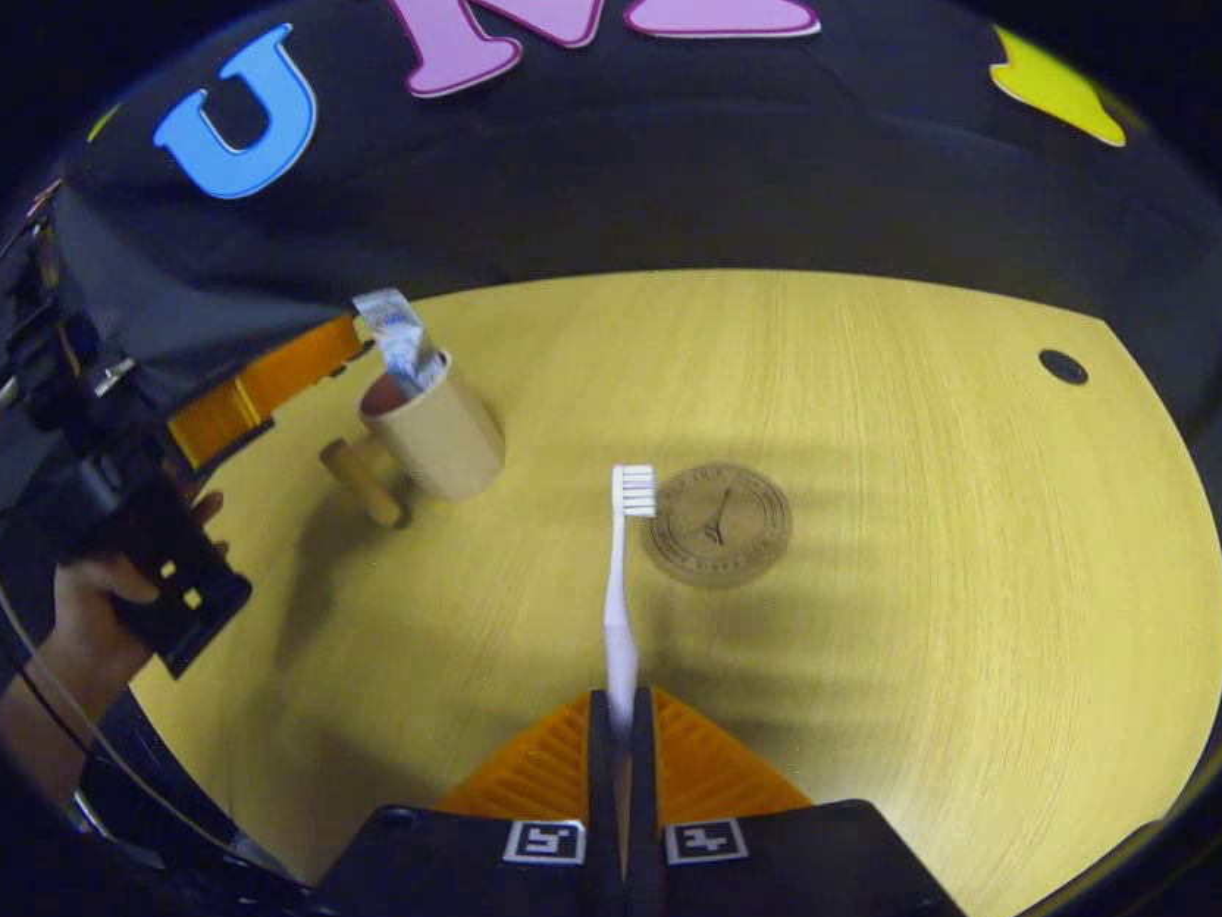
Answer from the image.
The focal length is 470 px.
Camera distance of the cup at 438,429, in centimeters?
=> ~30.5 centimeters.
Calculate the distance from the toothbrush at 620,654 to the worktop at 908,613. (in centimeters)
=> ~17.7 centimeters.
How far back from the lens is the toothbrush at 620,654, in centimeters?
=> ~14.5 centimeters.
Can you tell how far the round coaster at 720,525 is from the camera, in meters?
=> ~0.284 meters.
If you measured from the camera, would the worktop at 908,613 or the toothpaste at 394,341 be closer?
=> The worktop.
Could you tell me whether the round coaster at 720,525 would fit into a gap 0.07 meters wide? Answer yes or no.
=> No.
